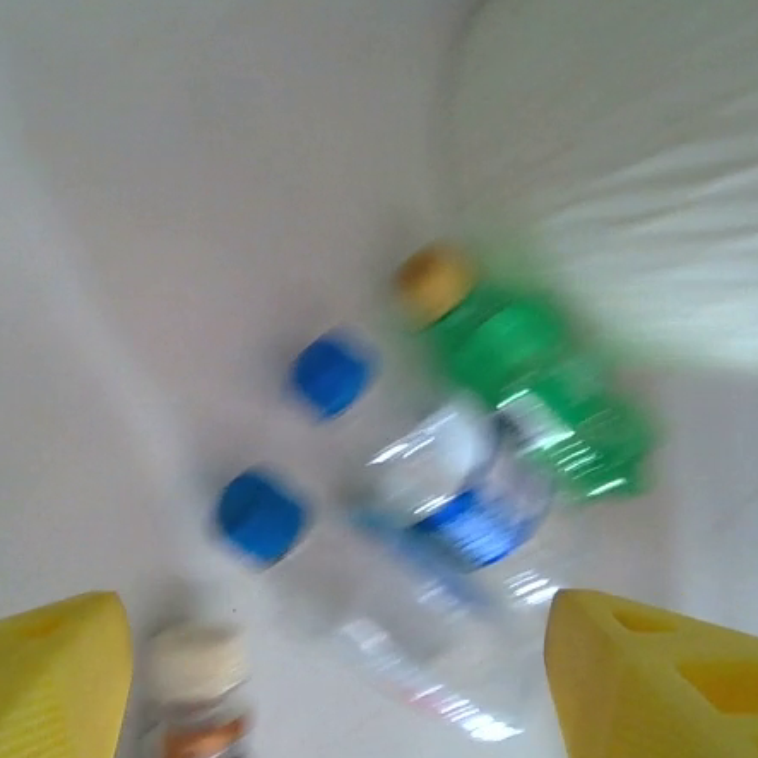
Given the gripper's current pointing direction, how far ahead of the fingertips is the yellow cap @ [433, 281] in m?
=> ~0.190m
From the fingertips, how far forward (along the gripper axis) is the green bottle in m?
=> ~0.190m
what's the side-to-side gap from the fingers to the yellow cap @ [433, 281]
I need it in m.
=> Right 0.040m
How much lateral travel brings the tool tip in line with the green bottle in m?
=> Right 0.072m
